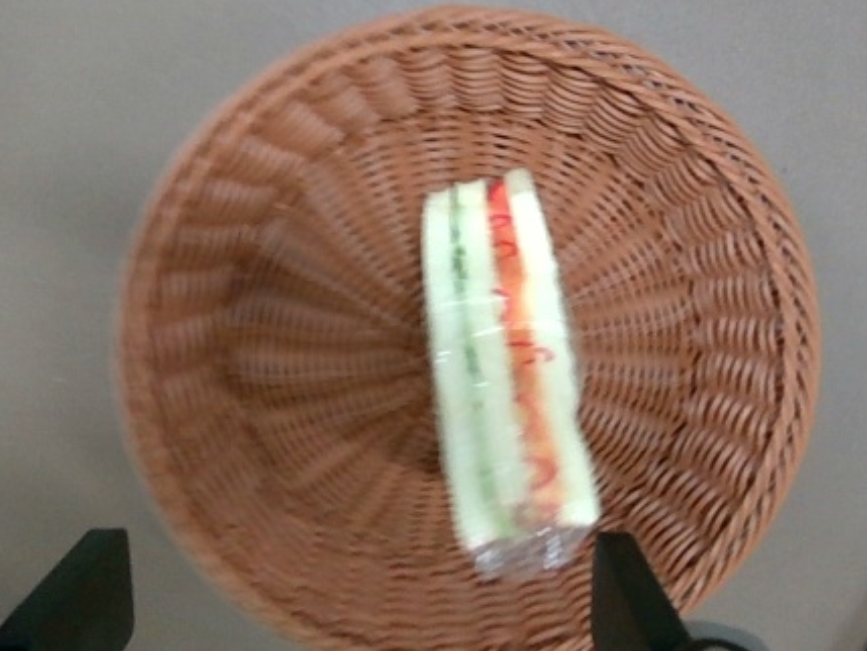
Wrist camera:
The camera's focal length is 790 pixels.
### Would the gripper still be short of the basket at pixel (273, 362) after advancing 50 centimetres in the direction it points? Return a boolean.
false

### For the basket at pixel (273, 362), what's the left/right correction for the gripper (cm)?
left 5.9 centimetres

